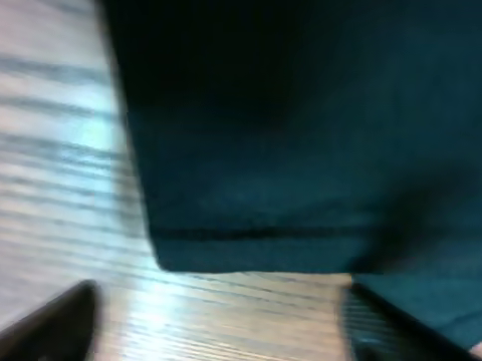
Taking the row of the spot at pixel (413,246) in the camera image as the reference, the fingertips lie below it.
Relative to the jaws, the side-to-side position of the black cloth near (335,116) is 2.7 centimeters right.
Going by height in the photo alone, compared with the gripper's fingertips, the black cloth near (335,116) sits higher.
